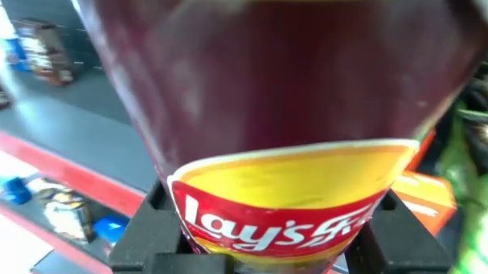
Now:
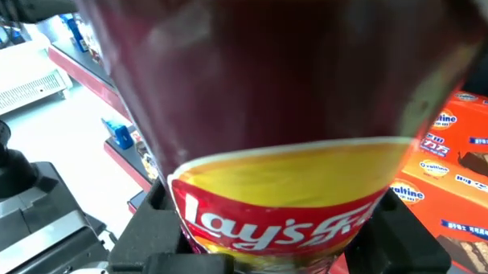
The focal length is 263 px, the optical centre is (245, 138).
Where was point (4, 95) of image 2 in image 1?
out of view
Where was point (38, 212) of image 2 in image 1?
out of view
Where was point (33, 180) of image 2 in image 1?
out of view
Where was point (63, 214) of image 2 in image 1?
out of view
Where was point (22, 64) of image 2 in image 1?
out of view
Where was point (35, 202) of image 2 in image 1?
out of view
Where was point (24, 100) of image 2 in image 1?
out of view
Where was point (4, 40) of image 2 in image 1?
out of view
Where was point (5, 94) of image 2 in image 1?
out of view
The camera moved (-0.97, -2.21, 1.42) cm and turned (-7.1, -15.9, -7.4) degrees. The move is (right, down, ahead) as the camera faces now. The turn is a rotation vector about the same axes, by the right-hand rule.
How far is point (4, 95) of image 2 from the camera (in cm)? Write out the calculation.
In image 1: out of view, so can't triangulate
Depth ~ 187.3 cm
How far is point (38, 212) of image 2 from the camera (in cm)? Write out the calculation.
In image 1: out of view, so can't triangulate
Depth ~ 46.8 cm
